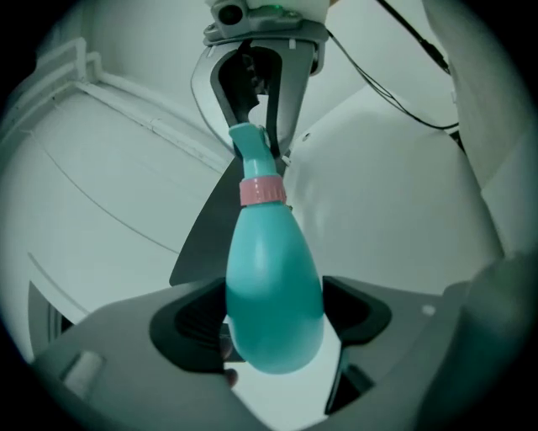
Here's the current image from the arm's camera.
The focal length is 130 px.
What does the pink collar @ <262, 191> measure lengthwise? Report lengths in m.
It comes to about 0.03 metres.

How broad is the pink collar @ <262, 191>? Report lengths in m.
0.02 metres, roughly.

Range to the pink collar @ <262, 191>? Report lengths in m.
It's about 0.09 metres away.

